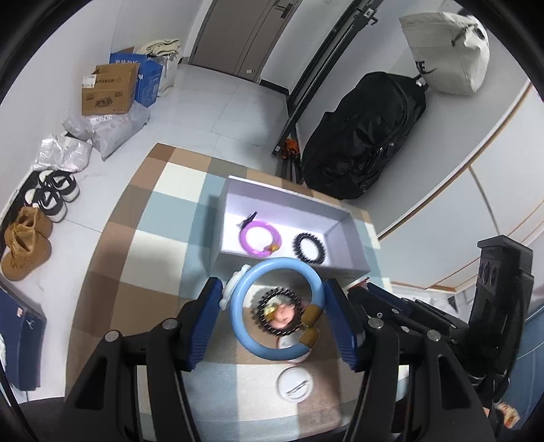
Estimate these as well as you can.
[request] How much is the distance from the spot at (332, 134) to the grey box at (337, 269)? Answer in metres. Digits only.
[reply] 0.480
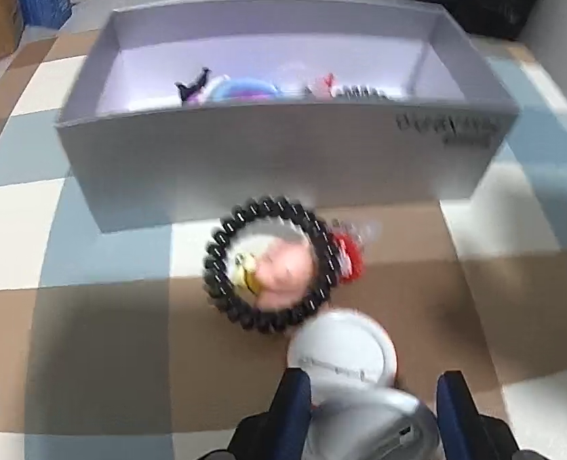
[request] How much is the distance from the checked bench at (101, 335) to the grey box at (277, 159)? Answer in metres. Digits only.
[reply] 0.098
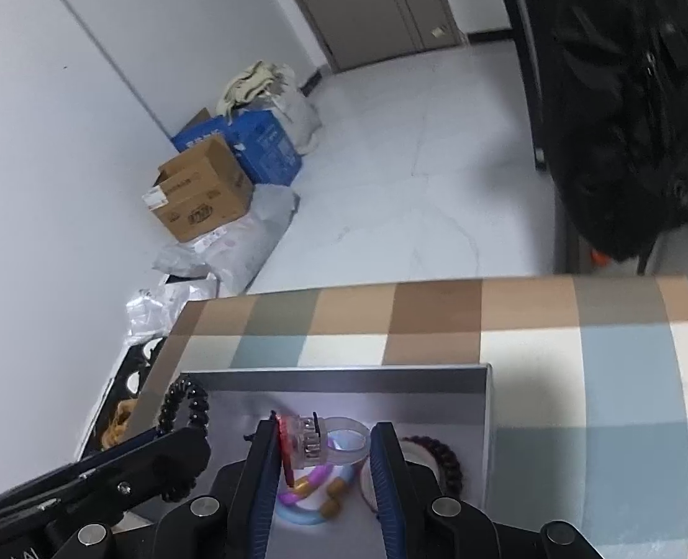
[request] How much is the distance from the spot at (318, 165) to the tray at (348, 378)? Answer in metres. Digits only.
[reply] 1.330
